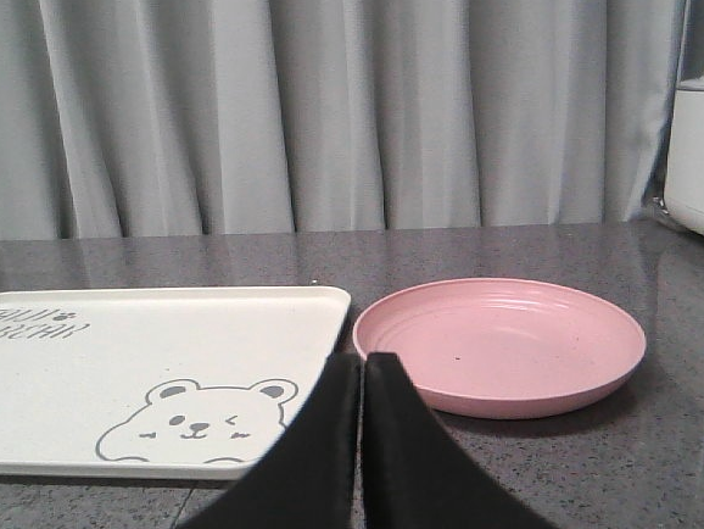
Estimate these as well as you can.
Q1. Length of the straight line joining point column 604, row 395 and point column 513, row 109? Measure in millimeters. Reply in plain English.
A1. The direct distance between point column 604, row 395 and point column 513, row 109 works out to 504 millimeters.

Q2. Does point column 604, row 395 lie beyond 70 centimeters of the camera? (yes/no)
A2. no

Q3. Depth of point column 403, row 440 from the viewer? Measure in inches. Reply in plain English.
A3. The depth of point column 403, row 440 is 3.3 inches.

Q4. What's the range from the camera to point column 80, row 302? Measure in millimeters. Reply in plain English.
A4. From the lens, point column 80, row 302 is about 608 millimeters away.

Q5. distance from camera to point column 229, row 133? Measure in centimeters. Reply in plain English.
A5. The camera sees point column 229, row 133 at a depth of 80.4 centimeters.

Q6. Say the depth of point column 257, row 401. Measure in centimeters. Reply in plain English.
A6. Relative to the camera, point column 257, row 401 sits at a depth of 40.3 centimeters.

